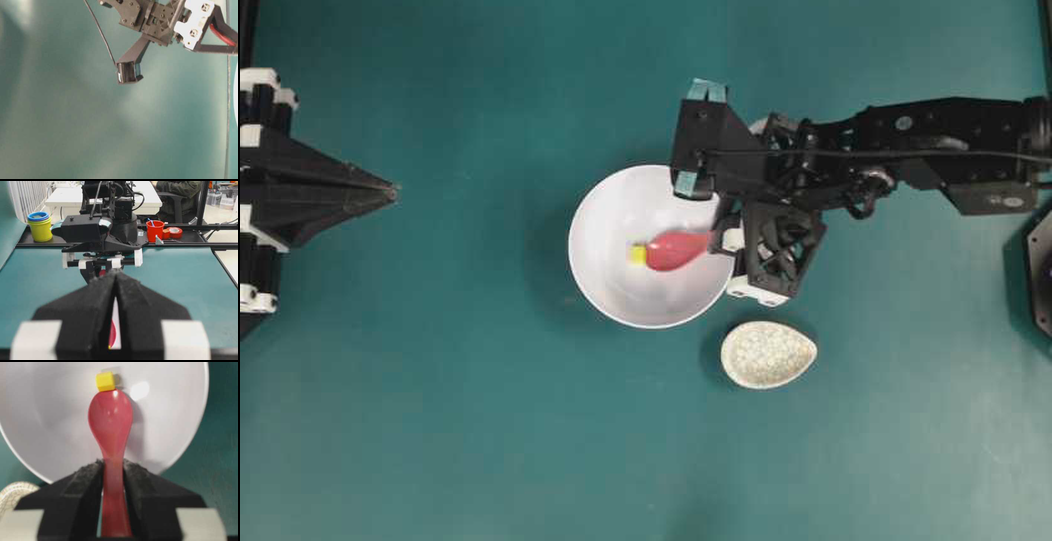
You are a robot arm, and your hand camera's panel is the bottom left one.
<question>i wonder if the block at (105, 382) is wider than 38 mm
Yes or no?</question>
<answer>No</answer>
<question>Estimate the real-world distance between the block at (105, 382) and the bowl at (48, 417).</question>
<answer>It's about 58 mm.</answer>
